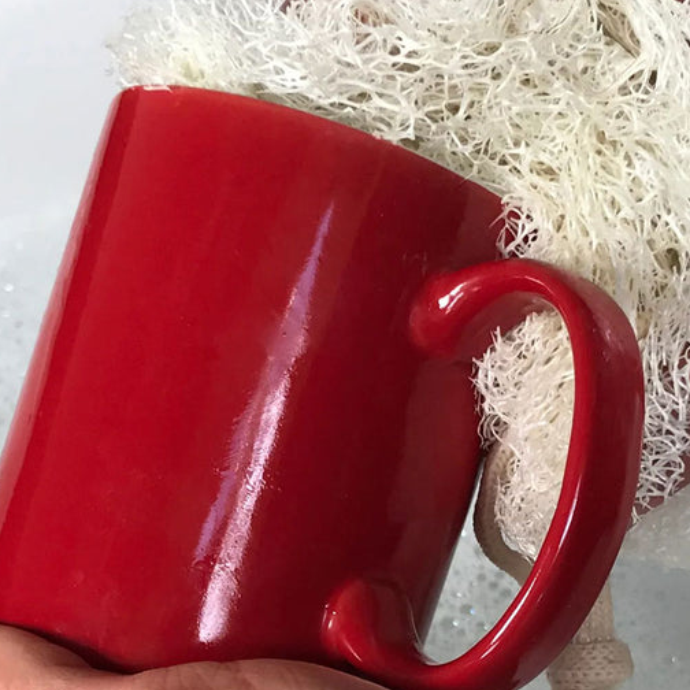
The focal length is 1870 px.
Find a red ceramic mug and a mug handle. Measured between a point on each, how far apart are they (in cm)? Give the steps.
Red ceramic mug: at (286, 411), depth: about 34.7 cm
Mug handle: at (581, 499), depth: about 33.6 cm
Gap across the image: about 5.5 cm
Depth gap = 34.7 - 33.6 = 1.1 cm
Straight-line distance = sqrt(gap across the image^2 + depth gap^2) = sqrt(5.5^2 + 1.1^2) = 5.6 cm
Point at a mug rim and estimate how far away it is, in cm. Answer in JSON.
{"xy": [327, 128], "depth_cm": 34.4}
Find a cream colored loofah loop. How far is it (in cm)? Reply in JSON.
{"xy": [534, 128], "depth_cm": 37.2}
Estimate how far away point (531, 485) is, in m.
0.377
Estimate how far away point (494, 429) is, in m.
0.378
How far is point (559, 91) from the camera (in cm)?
37.1
